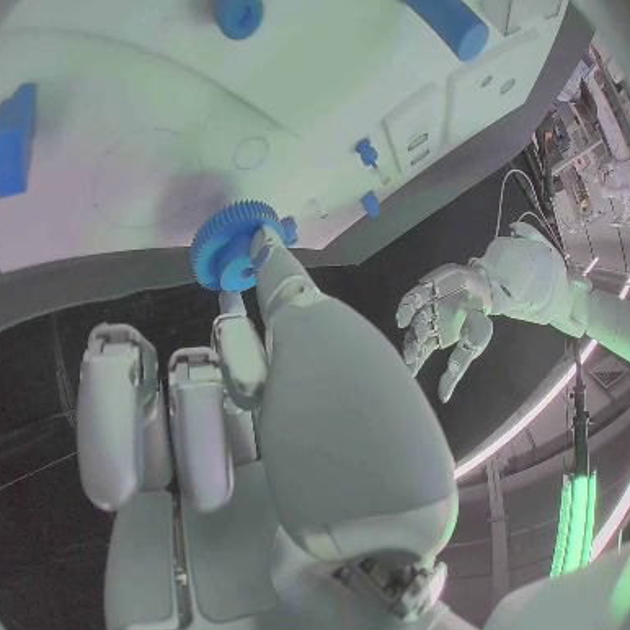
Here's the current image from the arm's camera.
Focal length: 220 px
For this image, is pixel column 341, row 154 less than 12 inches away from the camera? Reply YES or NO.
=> YES
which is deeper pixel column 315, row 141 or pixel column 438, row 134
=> Pixel column 438, row 134
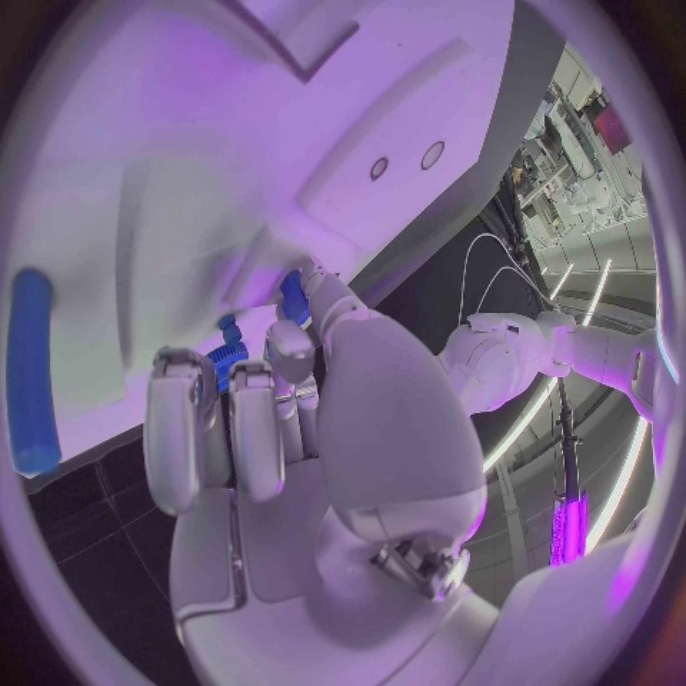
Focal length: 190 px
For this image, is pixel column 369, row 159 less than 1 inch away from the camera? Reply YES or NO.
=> NO
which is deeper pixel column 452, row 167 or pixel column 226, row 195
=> Pixel column 452, row 167
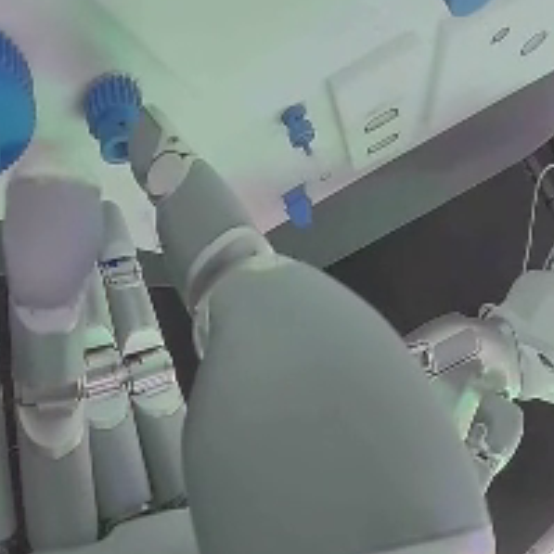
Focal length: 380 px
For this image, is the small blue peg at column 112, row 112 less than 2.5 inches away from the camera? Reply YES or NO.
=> NO
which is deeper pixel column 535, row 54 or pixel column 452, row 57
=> Pixel column 535, row 54
